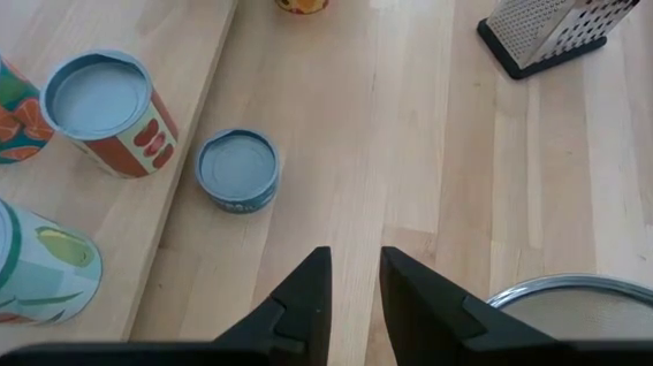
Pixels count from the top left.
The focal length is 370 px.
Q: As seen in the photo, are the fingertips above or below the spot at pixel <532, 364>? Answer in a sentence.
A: The fingertips appear above the spot at pixel <532, 364> in the photo.
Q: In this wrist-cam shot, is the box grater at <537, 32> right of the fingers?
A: Yes.
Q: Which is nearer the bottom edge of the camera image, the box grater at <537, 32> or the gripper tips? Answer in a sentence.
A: The gripper tips are closer to the bottom edge than the box grater at <537, 32>.
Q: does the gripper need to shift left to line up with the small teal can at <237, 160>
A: Yes.
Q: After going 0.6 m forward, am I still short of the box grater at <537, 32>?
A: No.
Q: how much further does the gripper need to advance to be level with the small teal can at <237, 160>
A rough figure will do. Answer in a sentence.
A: The approach depth from the fingertips to the small teal can at <237, 160> is about 0.20 m.
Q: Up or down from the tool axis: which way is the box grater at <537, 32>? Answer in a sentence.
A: To aim directly at the box grater at <537, 32>, the end effector must shift, in its own frame, up.
